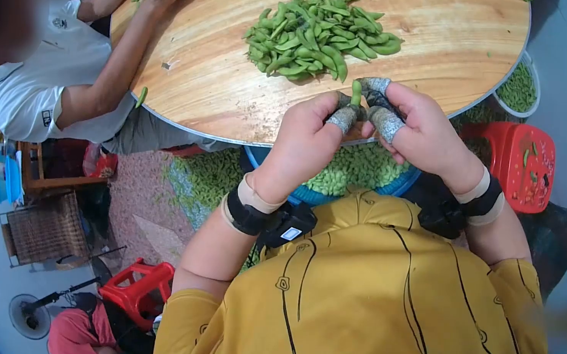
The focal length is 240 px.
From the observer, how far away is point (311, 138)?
0.716ft

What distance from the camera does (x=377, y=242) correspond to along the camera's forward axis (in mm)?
231

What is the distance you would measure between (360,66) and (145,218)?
61.44 inches

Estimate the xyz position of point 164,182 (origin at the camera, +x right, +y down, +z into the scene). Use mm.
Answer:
(-727, 43, 1305)

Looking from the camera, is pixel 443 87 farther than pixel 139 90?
No

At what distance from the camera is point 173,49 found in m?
0.366

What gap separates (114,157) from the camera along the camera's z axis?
1379 millimetres

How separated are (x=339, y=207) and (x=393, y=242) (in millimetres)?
121

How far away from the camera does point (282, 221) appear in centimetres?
26.4

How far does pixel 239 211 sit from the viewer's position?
24.4 centimetres

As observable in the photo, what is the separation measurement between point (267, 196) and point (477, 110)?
108.0 centimetres

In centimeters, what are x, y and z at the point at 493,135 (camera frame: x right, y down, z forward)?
(78.5, -13.8, 61.0)

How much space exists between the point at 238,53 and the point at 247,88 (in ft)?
0.216

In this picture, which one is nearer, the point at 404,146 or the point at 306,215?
the point at 404,146

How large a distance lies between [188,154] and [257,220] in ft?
3.656

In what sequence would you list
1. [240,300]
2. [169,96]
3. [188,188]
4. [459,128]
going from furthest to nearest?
[188,188]
[459,128]
[169,96]
[240,300]

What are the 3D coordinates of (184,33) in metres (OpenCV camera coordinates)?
(-0.193, -0.267, 0.358)

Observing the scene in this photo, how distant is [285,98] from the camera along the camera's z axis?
0.326 m

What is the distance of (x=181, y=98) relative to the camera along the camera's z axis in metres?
0.368

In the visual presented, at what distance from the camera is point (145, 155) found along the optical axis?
1.349 meters

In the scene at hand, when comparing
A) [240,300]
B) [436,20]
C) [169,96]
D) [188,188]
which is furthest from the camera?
[188,188]

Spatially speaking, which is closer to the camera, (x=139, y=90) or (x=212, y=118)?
(x=212, y=118)

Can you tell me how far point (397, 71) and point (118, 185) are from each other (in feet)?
5.965
